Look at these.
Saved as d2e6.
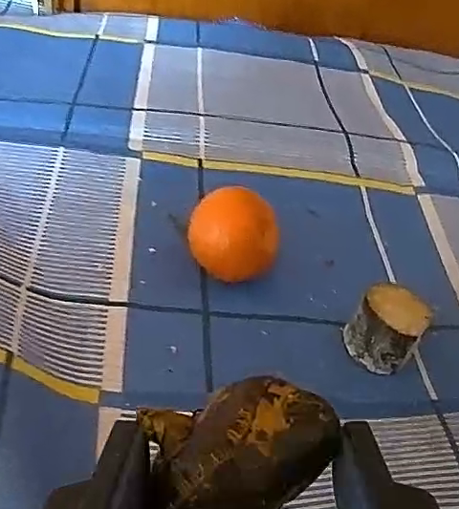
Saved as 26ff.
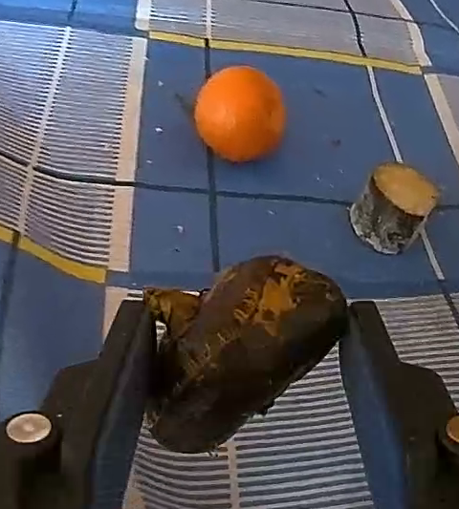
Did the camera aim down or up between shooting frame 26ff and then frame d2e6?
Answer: Up.
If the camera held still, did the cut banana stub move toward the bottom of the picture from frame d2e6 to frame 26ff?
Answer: No.
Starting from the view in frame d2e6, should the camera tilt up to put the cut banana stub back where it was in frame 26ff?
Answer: No.
